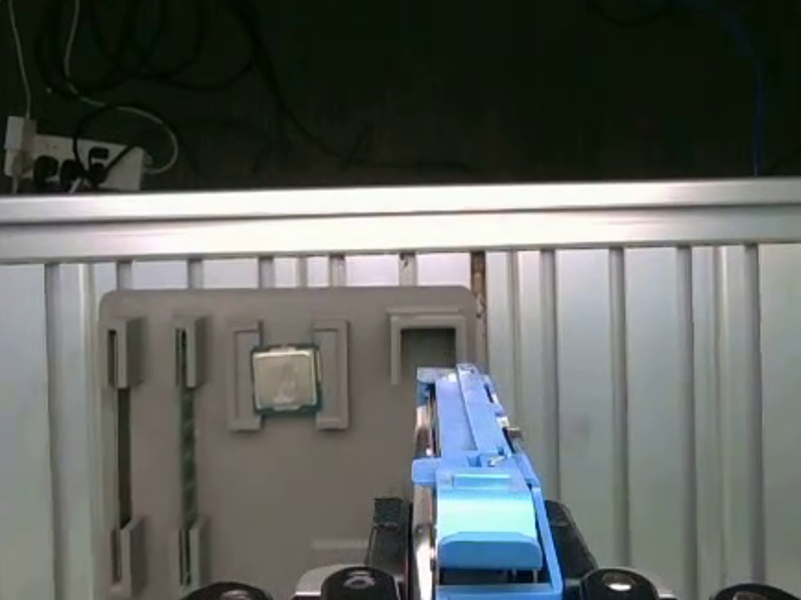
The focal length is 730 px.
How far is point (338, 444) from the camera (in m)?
0.401
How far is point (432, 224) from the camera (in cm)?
41.3
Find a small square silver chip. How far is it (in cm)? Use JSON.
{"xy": [286, 373], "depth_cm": 39.0}
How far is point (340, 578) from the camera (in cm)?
10.9
